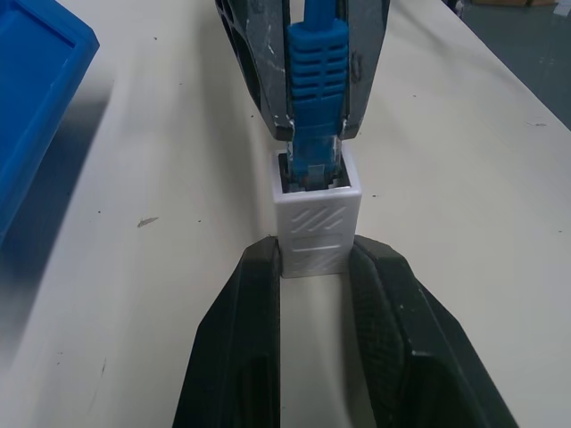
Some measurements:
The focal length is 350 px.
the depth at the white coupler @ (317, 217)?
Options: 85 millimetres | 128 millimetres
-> 85 millimetres
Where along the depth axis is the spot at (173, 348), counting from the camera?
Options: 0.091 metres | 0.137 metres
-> 0.091 metres
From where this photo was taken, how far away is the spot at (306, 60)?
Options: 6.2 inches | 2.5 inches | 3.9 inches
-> 2.5 inches
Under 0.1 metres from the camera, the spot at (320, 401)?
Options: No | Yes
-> Yes
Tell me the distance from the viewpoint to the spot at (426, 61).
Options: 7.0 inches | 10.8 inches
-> 7.0 inches
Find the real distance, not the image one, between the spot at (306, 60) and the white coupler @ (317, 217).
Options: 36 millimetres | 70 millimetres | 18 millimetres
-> 36 millimetres
